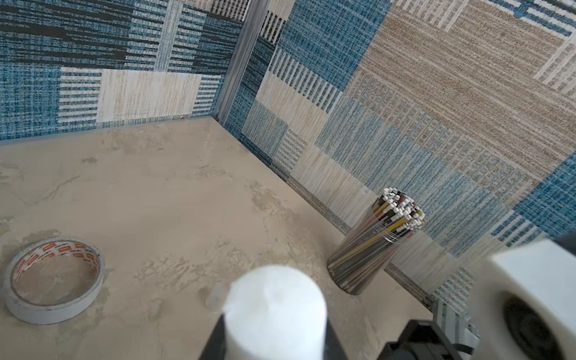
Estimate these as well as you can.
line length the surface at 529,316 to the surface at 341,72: 644 millimetres
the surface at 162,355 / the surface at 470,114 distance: 625 millimetres
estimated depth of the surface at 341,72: 668 millimetres
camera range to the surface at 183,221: 485 millimetres
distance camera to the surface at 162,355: 332 millimetres
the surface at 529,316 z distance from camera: 87 millimetres
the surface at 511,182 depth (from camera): 562 millimetres
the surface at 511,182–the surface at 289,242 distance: 432 millimetres
